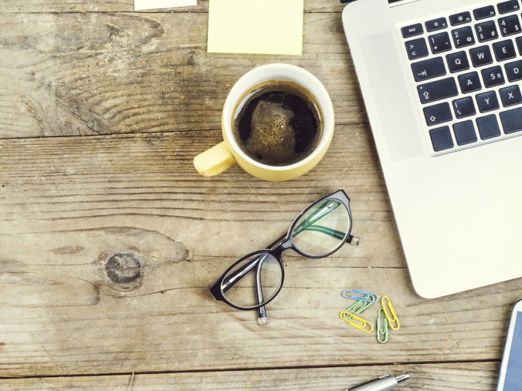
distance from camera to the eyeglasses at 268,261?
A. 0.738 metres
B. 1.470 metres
A

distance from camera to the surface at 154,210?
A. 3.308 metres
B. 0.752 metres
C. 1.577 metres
B

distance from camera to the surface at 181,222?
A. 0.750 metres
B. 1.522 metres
A

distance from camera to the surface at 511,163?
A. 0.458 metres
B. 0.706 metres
B

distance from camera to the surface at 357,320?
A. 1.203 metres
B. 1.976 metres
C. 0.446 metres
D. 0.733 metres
D

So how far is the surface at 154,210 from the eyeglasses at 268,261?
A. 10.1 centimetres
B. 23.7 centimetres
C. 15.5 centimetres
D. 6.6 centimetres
A

